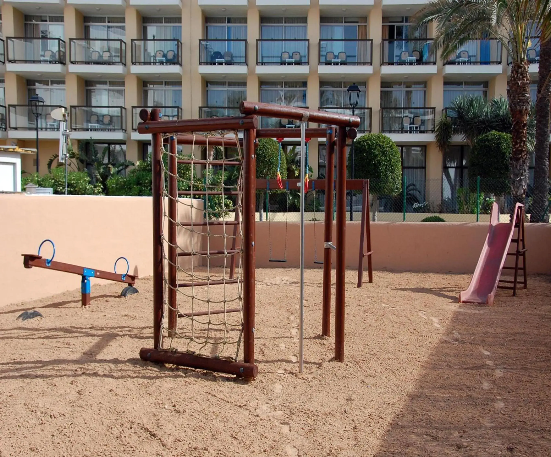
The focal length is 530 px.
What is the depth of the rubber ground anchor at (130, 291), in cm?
717.6
